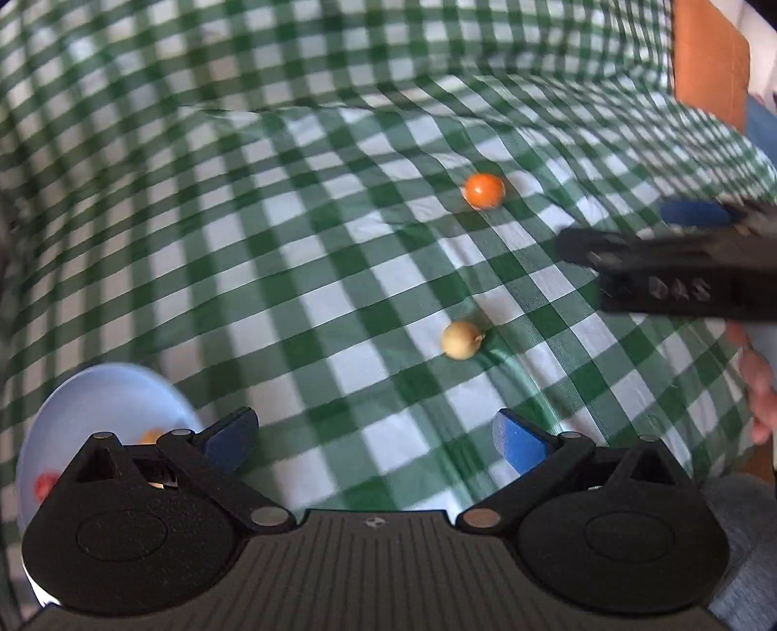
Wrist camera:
Operator: What depth would a depth sensor at the camera report for the orange fruit at pixel (484, 189)? A rough figure will do.
Robot: 0.31 meters.
Operator: Estimate the true distance between the small round golden-brown fruit at pixel (462, 338) and the green-and-white checked cloth at pixel (233, 185). A rough figure will do.
Robot: 0.28 meters.
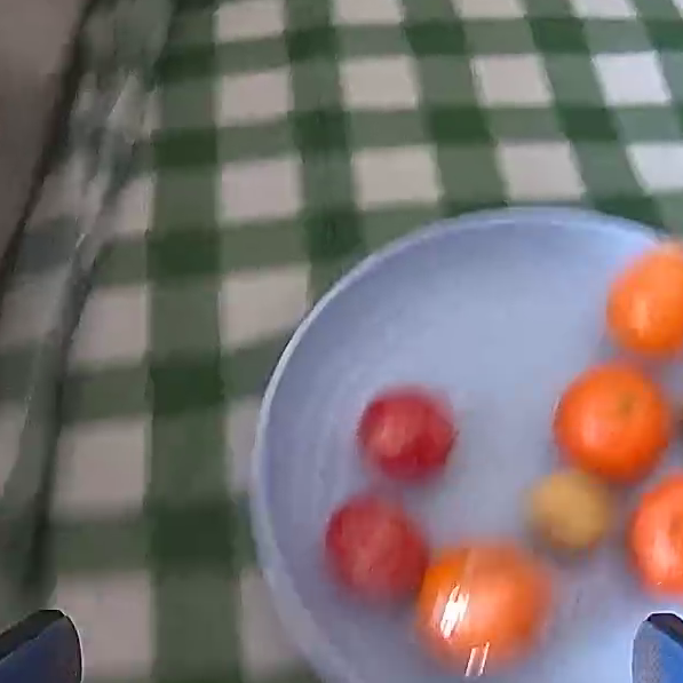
Operator: What depth would a depth sensor at the camera report for the orange fruit at pixel (612, 422)? A rough figure will do.
Robot: 0.25 meters.
Operator: Estimate the true distance between the orange fruit at pixel (612, 422) and the light blue plate at pixel (485, 309). A rough figure will do.
Robot: 0.07 meters.
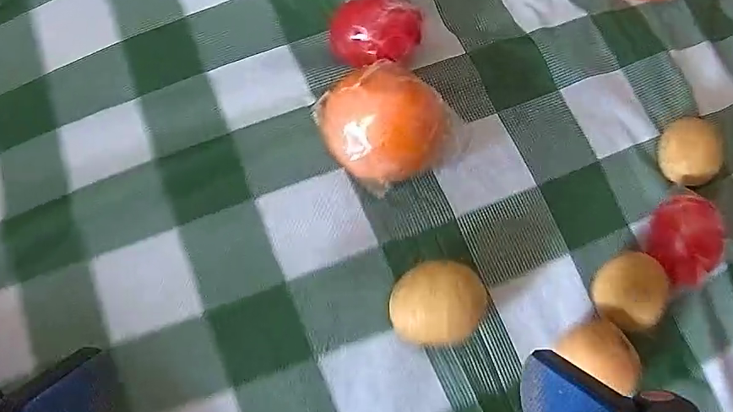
Operator: What depth would a depth sensor at the camera report for the golden-brown round fruit at pixel (440, 300)? A rough figure will do.
Robot: 0.18 meters.
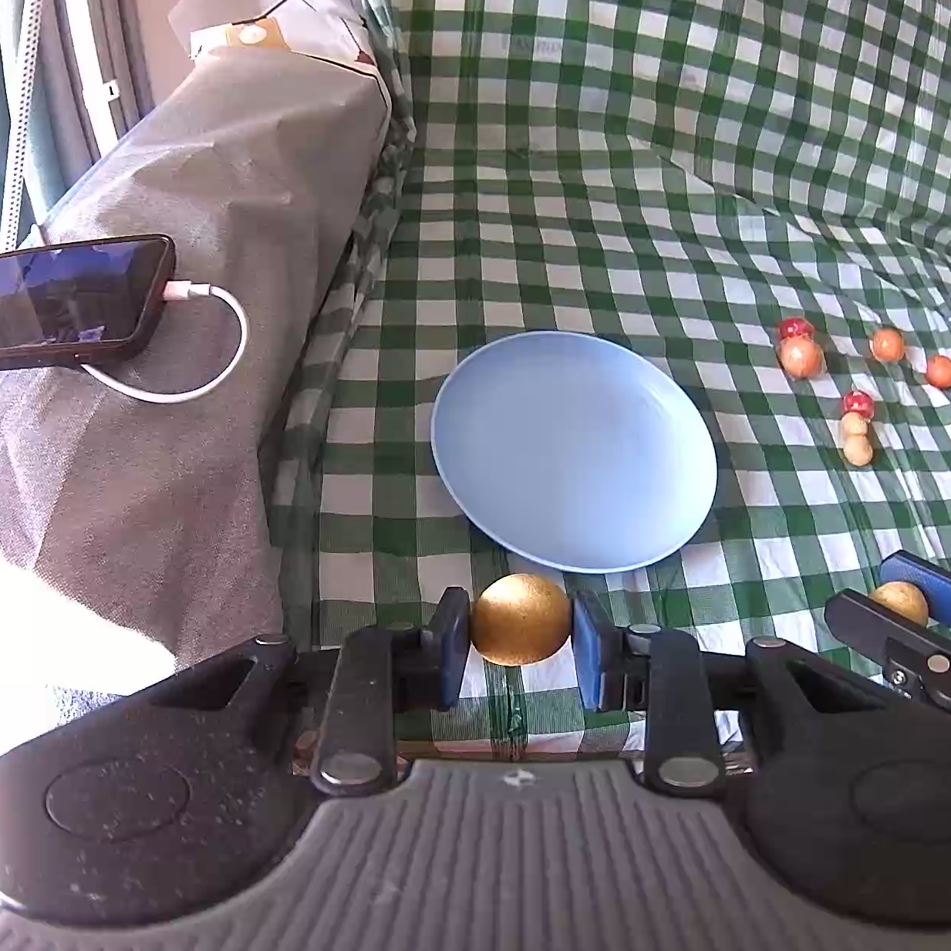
Operator: What depth would a depth sensor at the camera report for the phone? A rough figure will do.
Robot: 0.20 meters.
